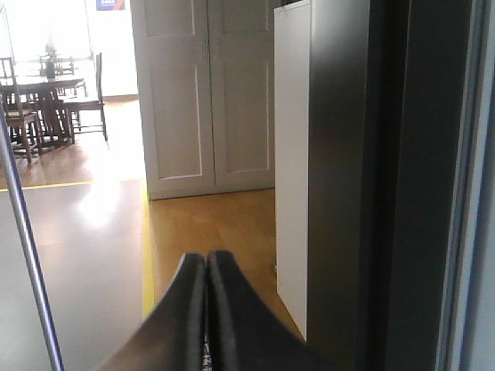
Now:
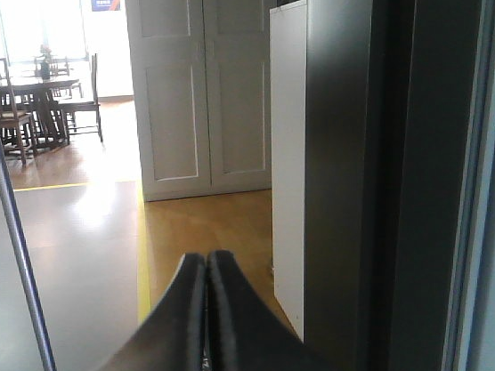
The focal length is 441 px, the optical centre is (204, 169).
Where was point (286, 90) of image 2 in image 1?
[290, 89]
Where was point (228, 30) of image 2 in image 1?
[232, 30]
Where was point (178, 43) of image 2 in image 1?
[183, 42]
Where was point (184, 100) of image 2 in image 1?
[188, 99]
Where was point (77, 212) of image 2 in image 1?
[82, 210]
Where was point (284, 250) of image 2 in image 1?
[287, 248]
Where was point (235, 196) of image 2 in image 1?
[239, 195]
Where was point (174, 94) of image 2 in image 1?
[178, 94]
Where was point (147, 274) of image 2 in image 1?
[151, 272]
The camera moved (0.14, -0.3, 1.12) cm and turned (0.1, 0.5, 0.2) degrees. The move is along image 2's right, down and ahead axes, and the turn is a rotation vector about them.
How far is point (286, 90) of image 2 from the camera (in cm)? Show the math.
In image 1: (290, 89)
Lens distortion: small
With the camera's turn undone = (290, 89) rotated by (-0.1, -0.5, -0.2) degrees = (286, 90)
Parallax in x = 286 - 286 = 0 px, too small to triangulate
Estimated depth: about 130.3 cm
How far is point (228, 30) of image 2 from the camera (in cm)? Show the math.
In image 1: (232, 30)
Lens distortion: small
With the camera's turn undone = (232, 30) rotated by (-0.1, -0.5, -0.2) degrees = (228, 31)
Parallax in y = 31 - 30 = 1 px, too small to triangulate
Estimated depth: about 232.0 cm
